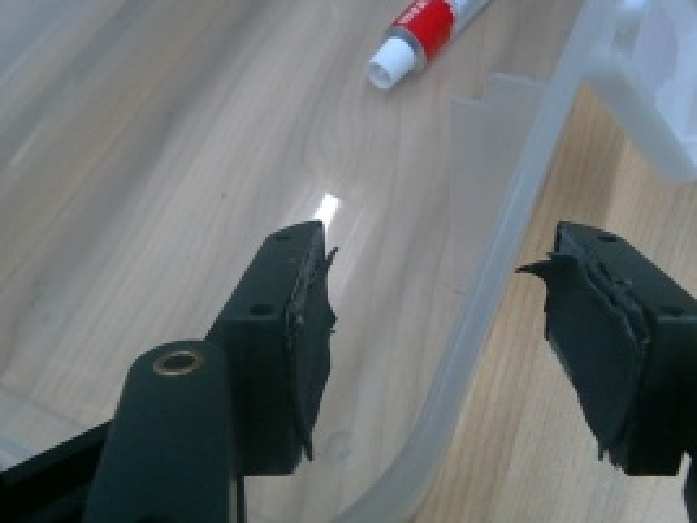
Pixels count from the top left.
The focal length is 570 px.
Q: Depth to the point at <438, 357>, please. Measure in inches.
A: 7.3 in
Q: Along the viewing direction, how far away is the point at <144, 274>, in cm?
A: 21.8 cm
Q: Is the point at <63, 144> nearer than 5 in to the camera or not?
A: No
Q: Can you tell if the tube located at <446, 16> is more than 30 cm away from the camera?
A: No
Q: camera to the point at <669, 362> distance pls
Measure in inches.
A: 2.9 in
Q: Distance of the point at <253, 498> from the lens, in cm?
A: 17.3 cm
